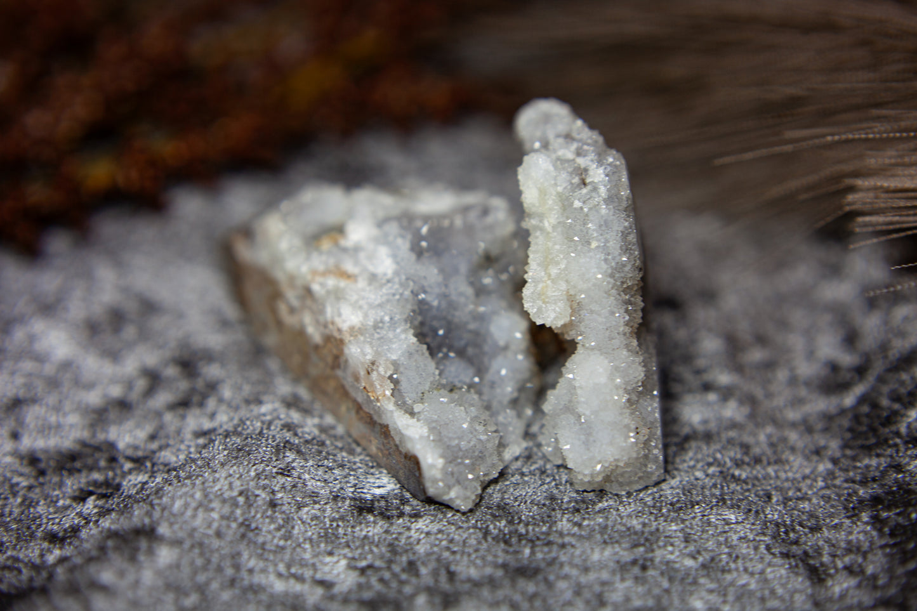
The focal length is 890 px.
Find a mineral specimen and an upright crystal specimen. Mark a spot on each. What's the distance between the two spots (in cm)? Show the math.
Mineral specimen: at (465, 316), depth ≈ 10.4 cm
Upright crystal specimen: at (589, 300), depth ≈ 9.3 cm
Offset in the image plane ≈ 1.3 cm
Depth offset = 10.4 − 9.3 = 1.1 cm
Total distance = √(offset in the image plane² + depth offset²) = √(1.3² + 1.1²) = 1.7 cm
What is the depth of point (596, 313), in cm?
9.3
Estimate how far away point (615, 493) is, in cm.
9.5
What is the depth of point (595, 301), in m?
0.093
